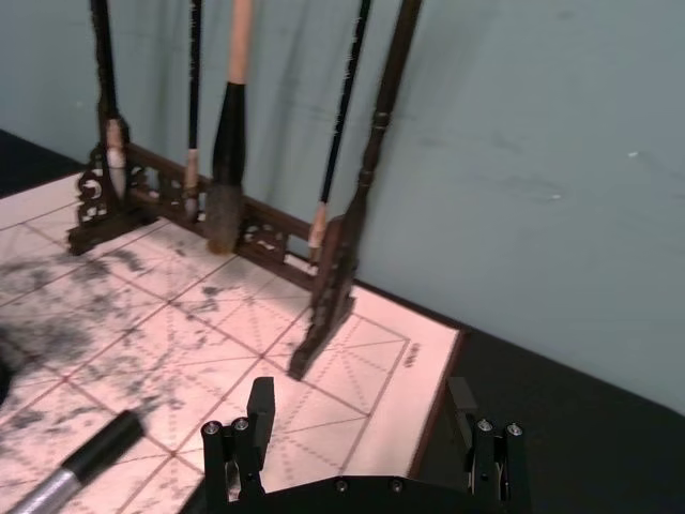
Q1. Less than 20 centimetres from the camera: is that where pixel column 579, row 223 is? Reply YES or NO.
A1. NO

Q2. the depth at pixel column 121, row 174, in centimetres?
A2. 39.0 centimetres

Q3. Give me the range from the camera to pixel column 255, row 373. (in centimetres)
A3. 33.4 centimetres

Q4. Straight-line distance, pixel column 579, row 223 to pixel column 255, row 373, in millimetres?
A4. 302 millimetres

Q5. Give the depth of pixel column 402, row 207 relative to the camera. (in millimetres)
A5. 412 millimetres

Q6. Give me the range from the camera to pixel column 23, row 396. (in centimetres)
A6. 27.5 centimetres

